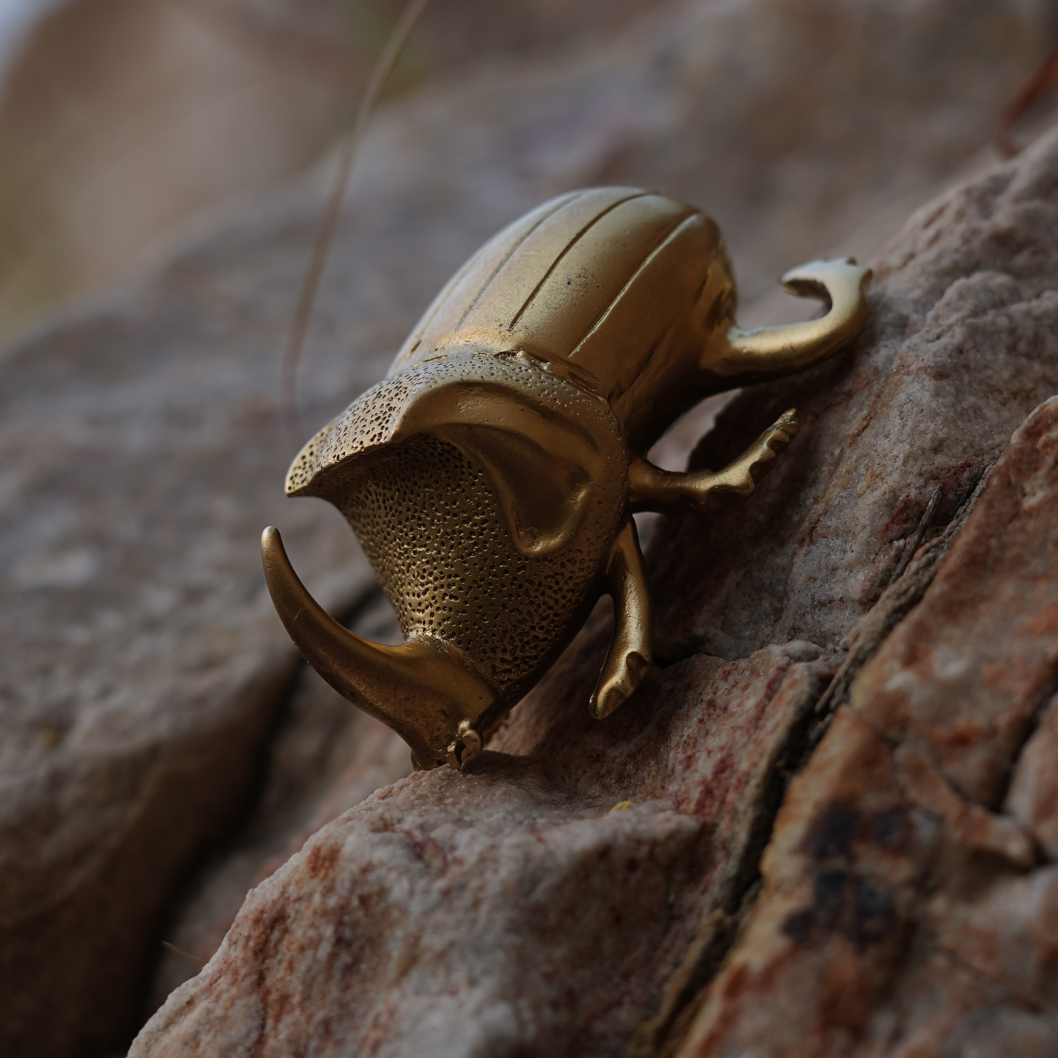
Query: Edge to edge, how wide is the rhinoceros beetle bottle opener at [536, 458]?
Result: about 1.5 inches
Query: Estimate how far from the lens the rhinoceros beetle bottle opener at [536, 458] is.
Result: about 6.1 inches
